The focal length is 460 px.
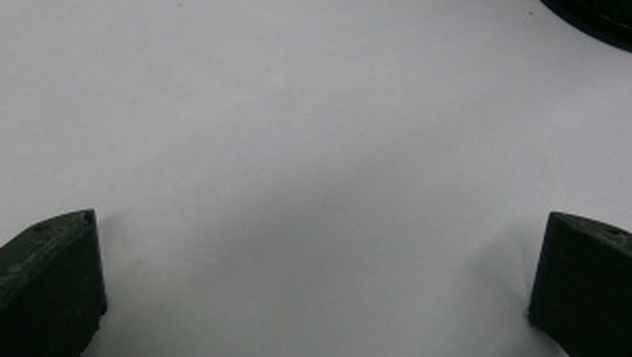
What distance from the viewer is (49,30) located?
0.425 ft

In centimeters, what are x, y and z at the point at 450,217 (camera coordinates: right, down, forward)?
(3.2, 0.9, 11.1)

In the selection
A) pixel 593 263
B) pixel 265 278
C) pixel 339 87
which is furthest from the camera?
pixel 339 87

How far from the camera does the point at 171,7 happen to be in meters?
0.137

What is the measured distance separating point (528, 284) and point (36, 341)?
0.097 meters

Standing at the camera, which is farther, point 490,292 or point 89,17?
point 89,17

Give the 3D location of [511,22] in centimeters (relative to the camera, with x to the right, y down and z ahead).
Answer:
(5.8, -4.6, 14.3)

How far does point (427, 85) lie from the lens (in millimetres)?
129

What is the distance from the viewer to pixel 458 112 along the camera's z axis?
0.126 m

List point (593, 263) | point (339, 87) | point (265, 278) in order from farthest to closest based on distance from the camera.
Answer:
point (339, 87) → point (265, 278) → point (593, 263)

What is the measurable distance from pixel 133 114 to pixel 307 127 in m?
0.046

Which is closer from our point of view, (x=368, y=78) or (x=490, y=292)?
(x=490, y=292)

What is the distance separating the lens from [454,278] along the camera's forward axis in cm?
10.4

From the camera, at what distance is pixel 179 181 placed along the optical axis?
4.33 inches

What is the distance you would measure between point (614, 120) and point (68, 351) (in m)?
0.139

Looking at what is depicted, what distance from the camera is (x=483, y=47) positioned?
0.137 metres

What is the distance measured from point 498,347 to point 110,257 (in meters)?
0.087

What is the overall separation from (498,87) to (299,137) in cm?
5.8

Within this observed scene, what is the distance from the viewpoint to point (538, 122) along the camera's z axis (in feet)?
0.414

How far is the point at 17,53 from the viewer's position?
0.409 feet

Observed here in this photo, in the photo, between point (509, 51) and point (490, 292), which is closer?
point (490, 292)

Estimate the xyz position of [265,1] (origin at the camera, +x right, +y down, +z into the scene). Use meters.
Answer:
(-0.016, -0.054, 0.141)

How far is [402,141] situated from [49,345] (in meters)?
0.090
